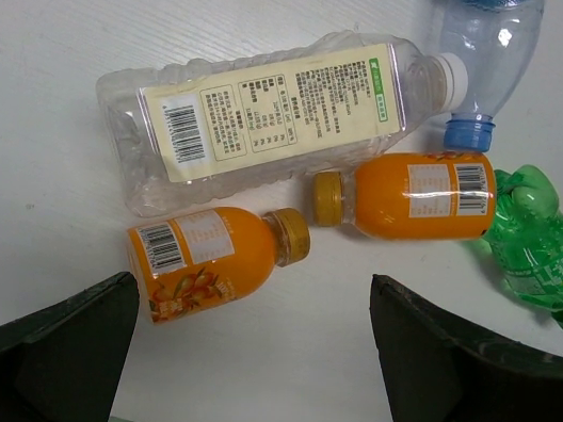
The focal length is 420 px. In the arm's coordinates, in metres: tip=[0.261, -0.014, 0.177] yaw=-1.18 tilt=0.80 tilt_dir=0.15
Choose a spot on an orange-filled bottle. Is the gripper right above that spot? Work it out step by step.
Orange-filled bottle: at (197, 261)
Where the gripper would land: (218, 244)
Error right in the image ≈ -0.013 m
Error up in the image ≈ -0.009 m
Image right, in the arm's axes = (cos(yaw), sin(yaw)) = (cos(-1.18), sin(-1.18)) = (0.381, -0.925)
Image up, in the arm's axes = (-sin(yaw), cos(yaw)) = (0.925, 0.381)
Move = error right × image right + error up × image up = -0.013 × (0.381, -0.925) + (-0.009) × (0.925, 0.381) = (-0.013, 0.009) m
Target = tip + move = (0.261, -0.014) + (-0.013, 0.009) = (0.248, -0.005) m
Distance to move = √((-0.013)² + 0.009²) = 0.016 m
Lined up (within 0.02 m)? 0.016 < 0.02, so yes
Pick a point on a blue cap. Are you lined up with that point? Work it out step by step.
Blue cap: at (465, 133)
Where the gripper would land: (218, 244)
Error right in the image ≈ 0.179 m
Error up in the image ≈ 0.071 m
Image right, in the arm's axes = (cos(yaw), sin(yaw)) = (cos(-1.18), sin(-1.18)) = (0.381, -0.925)
Image up, in the arm's axes = (-sin(yaw), cos(yaw)) = (0.925, 0.381)
Move = error right × image right + error up × image up = 0.179 × (0.381, -0.925) + 0.071 × (0.925, 0.381) = (0.134, -0.139) m
Target = tip + move = (0.261, -0.014) + (0.134, -0.139) = (0.395, -0.153) m
Distance to move = √(0.134² + (-0.139)²) = 0.193 m
Lined up (within 0.02 m)? 0.193 ≥ 0.02, so no
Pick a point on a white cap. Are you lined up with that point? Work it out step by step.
White cap: at (453, 67)
Where the gripper would land: (218, 244)
Error right in the image ≈ 0.154 m
Error up in the image ≈ 0.112 m
Image right, in the arm's axes = (cos(yaw), sin(yaw)) = (cos(-1.18), sin(-1.18)) = (0.381, -0.925)
Image up, in the arm's axes = (-sin(yaw), cos(yaw)) = (0.925, 0.381)
Move = error right × image right + error up × image up = 0.154 × (0.381, -0.925) + 0.112 × (0.925, 0.381) = (0.162, -0.100) m
Target = tip + move = (0.261, -0.014) + (0.162, -0.100) = (0.423, -0.114) m
Distance to move = √(0.162² + (-0.100)²) = 0.190 m
Lined up (within 0.02 m)? 0.190 ≥ 0.02, so no
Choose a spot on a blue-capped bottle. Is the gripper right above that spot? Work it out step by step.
Blue-capped bottle: at (494, 13)
Where the gripper would land: (218, 244)
Error right in the image ≈ 0.189 m
Error up in the image ≈ 0.151 m
Image right, in the arm's axes = (cos(yaw), sin(yaw)) = (cos(-1.18), sin(-1.18)) = (0.381, -0.925)
Image up, in the arm's axes = (-sin(yaw), cos(yaw)) = (0.925, 0.381)
Move = error right × image right + error up × image up = 0.189 × (0.381, -0.925) + 0.151 × (0.925, 0.381) = (0.212, -0.117) m
Target = tip + move = (0.261, -0.014) + (0.212, -0.117) = (0.473, -0.131) m
Distance to move = √(0.212² + (-0.117)²) = 0.242 m
Lined up (within 0.02 m)? 0.242 ≥ 0.02, so no
